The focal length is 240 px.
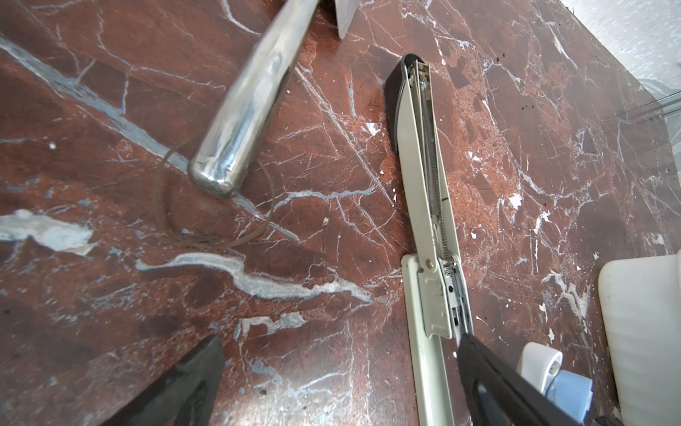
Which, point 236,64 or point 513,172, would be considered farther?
point 513,172

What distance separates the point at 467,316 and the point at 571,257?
0.713 feet

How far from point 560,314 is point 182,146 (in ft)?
1.15

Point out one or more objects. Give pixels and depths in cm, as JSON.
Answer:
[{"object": "metal trowel", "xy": [250, 110], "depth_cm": 11.6}, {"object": "long grey stapler", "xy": [427, 206], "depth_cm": 15.7}]

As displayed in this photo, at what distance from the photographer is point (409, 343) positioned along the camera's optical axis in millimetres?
163

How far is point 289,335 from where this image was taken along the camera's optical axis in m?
0.13

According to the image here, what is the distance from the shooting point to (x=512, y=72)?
0.945 feet

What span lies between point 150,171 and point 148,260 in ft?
0.14

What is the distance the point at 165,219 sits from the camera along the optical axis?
0.12 m

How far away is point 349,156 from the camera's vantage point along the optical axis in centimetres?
17.0

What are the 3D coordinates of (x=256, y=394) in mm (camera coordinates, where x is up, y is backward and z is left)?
(-87, -121, 42)

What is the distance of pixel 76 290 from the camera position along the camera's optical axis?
0.10 meters

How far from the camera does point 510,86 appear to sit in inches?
11.02

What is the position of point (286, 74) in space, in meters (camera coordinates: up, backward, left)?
(0.072, -0.134, 0.030)

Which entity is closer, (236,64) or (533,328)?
(236,64)

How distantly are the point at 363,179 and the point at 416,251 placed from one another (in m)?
0.07

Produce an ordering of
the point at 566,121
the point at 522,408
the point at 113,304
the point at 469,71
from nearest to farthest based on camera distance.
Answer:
the point at 522,408
the point at 113,304
the point at 469,71
the point at 566,121

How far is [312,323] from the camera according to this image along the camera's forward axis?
139 mm
